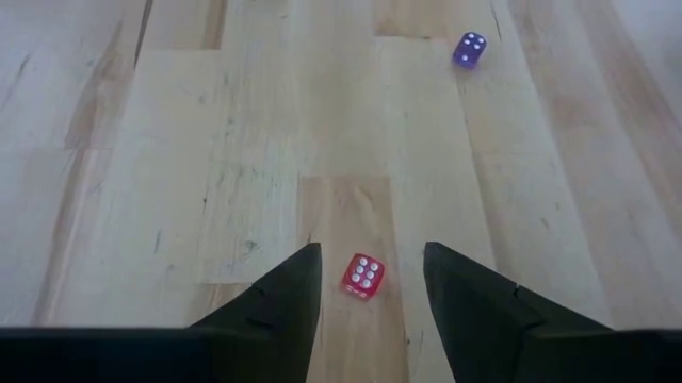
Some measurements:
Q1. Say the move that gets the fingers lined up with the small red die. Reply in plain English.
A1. About 0.2 cm left and 2.1 cm down.

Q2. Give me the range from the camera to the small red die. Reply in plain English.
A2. 13.5 cm or so.

